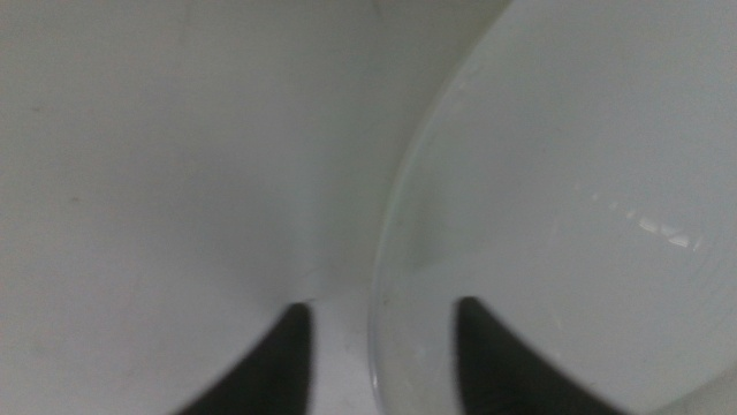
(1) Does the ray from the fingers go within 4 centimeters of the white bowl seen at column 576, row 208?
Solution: no
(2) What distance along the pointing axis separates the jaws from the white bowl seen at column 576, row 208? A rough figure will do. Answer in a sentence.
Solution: The along-axis distance from the fingertips to the white bowl seen at column 576, row 208 works out to 3 centimeters.
